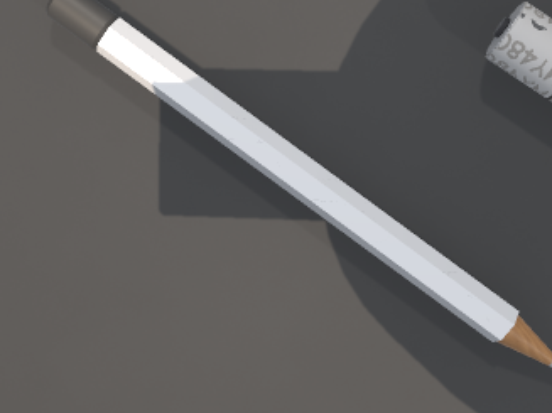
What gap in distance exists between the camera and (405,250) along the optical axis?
0.761 ft

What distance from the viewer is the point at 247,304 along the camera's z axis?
24.8cm

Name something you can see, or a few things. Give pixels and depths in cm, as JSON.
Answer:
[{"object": "pencil", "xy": [294, 171], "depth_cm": 23.1}]

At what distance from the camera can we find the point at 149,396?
0.256 meters

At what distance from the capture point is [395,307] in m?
0.244

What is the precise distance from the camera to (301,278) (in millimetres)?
245
